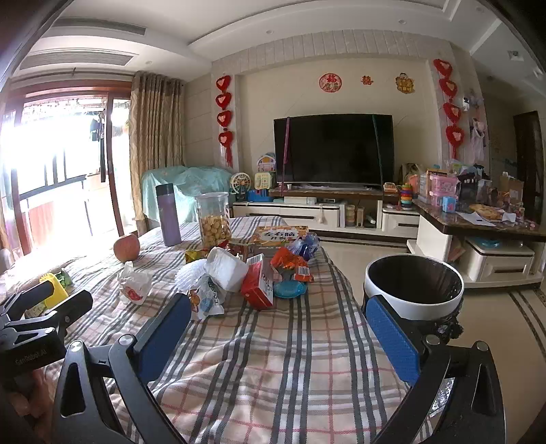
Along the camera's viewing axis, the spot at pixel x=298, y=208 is 6.4 feet out.
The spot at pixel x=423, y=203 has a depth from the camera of 3.9 feet.
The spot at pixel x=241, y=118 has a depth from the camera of 7.4 feet.
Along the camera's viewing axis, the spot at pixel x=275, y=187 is 7.2 feet out.
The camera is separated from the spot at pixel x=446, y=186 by 3.2 feet.
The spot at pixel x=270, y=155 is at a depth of 7.3 feet.
